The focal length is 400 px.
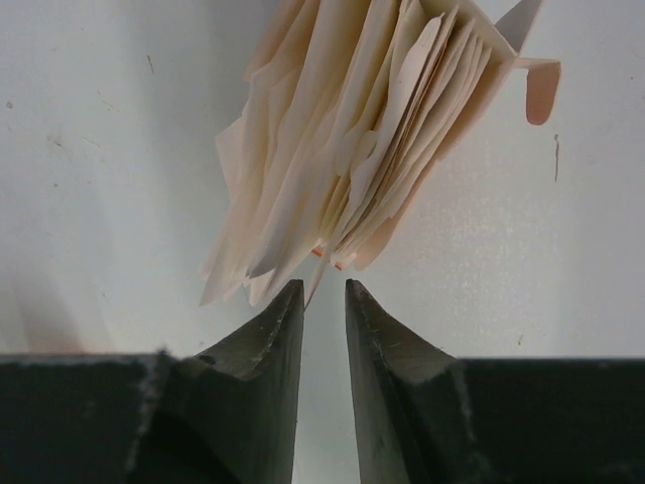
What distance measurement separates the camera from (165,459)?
3.3 cm

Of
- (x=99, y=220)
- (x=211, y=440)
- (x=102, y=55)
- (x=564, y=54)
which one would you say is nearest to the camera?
(x=211, y=440)

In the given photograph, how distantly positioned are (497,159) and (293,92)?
0.151 metres

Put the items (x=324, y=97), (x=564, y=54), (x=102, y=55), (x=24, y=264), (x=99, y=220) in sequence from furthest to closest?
(x=24, y=264) > (x=99, y=220) > (x=102, y=55) > (x=564, y=54) > (x=324, y=97)

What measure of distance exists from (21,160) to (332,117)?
25.9 centimetres

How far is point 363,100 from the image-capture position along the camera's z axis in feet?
0.367

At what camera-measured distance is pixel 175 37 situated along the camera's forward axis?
0.742 feet

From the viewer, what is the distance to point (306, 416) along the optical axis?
0.300 m

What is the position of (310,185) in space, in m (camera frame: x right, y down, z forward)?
(-0.005, -0.018, 0.120)

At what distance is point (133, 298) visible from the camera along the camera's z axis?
288 millimetres

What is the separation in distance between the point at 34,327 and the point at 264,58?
12.24 inches

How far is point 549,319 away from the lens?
248 millimetres

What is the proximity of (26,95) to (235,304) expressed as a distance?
0.190m

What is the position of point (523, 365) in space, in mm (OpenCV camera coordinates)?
(17, 10, 34)

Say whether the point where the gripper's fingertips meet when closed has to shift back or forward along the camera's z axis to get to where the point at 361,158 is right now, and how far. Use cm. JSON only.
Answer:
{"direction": "back", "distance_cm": 2.9}

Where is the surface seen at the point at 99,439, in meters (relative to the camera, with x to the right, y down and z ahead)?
(-0.018, 0.015, 0.030)

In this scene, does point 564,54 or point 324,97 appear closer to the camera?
point 324,97

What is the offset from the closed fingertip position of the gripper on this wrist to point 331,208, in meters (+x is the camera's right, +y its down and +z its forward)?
(0.003, -0.029, -0.019)

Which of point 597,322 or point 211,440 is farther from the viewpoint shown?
point 597,322

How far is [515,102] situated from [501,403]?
0.724ft

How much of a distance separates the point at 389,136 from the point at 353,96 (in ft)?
0.055

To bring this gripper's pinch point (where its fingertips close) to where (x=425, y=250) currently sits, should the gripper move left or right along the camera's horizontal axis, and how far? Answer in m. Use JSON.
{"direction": "right", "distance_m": 0.063}

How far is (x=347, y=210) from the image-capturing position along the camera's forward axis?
130 millimetres

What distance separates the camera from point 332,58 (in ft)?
0.355

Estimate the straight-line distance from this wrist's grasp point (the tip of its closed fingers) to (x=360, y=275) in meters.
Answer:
0.110

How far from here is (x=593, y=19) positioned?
19.6cm

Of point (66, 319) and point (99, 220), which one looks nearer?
point (99, 220)
